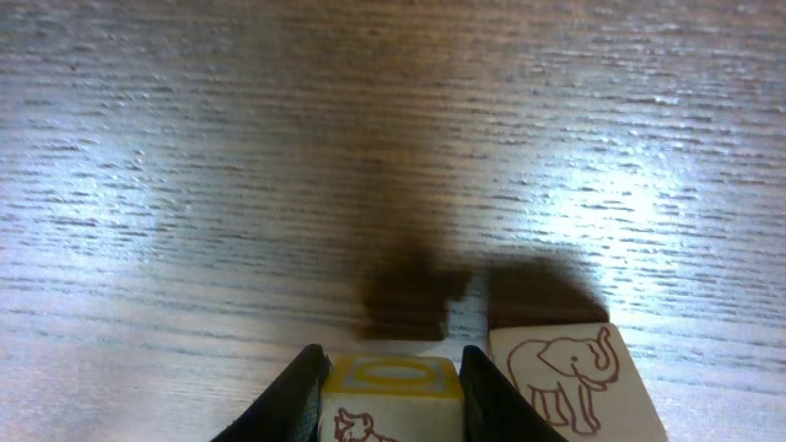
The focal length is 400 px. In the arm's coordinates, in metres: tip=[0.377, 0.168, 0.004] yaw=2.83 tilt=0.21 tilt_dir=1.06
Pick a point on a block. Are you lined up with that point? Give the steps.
Block: pixel (566, 362)
Spot straight below the gripper: (391, 324)
Offset right in the image ≈ 0.040 m
Offset up in the image ≈ 0.007 m (measured parallel to the ground, though from here the point appears below the landing spot)
Image right, in the arm's axes = (cos(yaw), sin(yaw)) = (cos(2.83), sin(2.83)) = (-0.952, 0.307)
Image up, in the arm's axes = (-sin(yaw), cos(yaw)) = (-0.307, -0.952)
Move = offset right × image right + offset up × image up = 0.040 × (-0.952, 0.307) + 0.007 × (-0.307, -0.952) = (-0.040, 0.006) m
Target = tip + move = (0.377, 0.168) + (-0.040, 0.006) = (0.337, 0.174) m
Length of the move = √((-0.040)² + 0.006²) = 0.040 m
Lined up (within 0.02 m)? 0.040 ≥ 0.02, so no
